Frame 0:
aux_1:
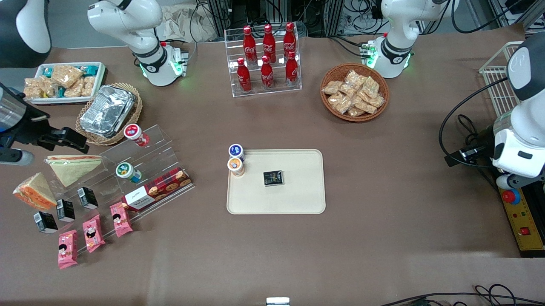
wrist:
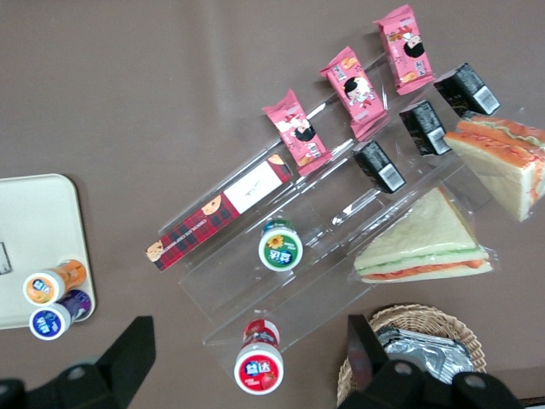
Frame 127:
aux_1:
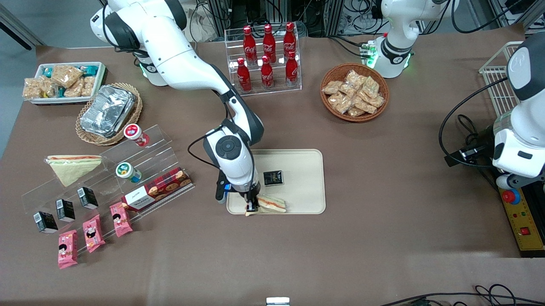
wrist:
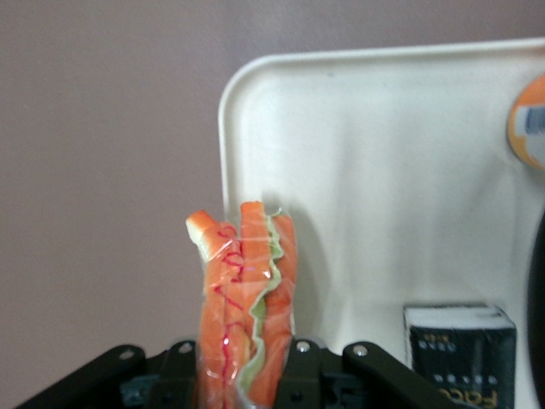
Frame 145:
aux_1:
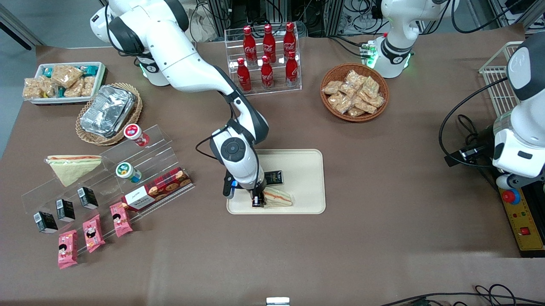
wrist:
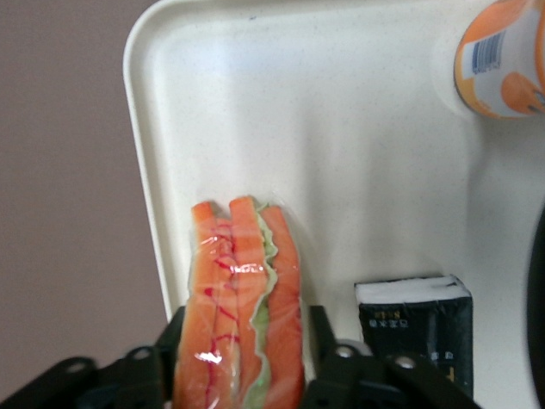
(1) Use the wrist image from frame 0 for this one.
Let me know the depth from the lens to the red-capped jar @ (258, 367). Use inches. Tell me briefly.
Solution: 14.4 inches or so.
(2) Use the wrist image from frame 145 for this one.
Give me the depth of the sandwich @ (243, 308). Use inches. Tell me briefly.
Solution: 4.9 inches.
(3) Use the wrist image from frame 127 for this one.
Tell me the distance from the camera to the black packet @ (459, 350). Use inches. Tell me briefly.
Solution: I'd say 6.9 inches.
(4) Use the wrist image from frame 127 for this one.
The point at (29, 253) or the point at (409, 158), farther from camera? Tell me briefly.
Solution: The point at (29, 253) sits farther back.
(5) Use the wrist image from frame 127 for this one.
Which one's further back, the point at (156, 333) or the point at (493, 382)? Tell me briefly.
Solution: Looks like the point at (156, 333).
